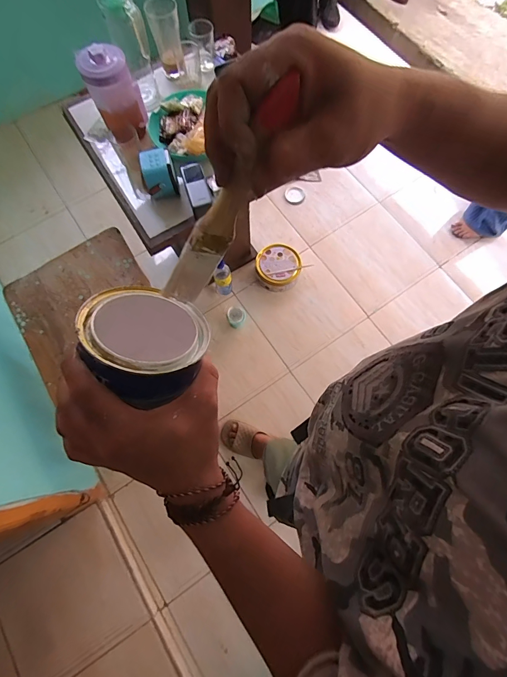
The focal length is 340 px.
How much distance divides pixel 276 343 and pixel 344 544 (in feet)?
3.720

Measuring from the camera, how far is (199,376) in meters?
0.280

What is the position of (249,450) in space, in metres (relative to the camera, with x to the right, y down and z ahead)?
(-0.014, 0.383, 1.161)

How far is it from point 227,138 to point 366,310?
4.330ft

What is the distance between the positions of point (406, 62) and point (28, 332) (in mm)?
2323

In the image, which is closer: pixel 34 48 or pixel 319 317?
pixel 319 317

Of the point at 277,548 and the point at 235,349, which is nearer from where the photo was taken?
the point at 277,548

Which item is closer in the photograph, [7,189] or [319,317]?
[319,317]

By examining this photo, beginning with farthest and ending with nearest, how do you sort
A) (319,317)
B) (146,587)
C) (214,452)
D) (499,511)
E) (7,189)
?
(7,189)
(319,317)
(146,587)
(214,452)
(499,511)

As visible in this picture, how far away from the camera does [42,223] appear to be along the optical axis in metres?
1.598

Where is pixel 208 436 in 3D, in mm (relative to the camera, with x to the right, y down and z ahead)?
(-36, 77, 265)

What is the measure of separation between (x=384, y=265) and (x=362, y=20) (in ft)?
5.054

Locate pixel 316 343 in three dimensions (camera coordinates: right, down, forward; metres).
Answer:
(0.261, 0.020, 1.400)

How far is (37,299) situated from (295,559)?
109.6cm

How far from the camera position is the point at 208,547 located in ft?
0.884

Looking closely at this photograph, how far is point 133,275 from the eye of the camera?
108.1 centimetres

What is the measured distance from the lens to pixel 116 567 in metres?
1.193

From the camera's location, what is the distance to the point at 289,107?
182 mm

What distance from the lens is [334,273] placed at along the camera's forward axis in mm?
1431

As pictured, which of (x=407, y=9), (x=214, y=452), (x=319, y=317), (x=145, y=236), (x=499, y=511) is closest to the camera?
(x=499, y=511)

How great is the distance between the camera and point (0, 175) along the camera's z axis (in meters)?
1.727

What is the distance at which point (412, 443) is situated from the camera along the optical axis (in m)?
0.221

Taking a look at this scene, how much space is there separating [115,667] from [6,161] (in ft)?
7.265
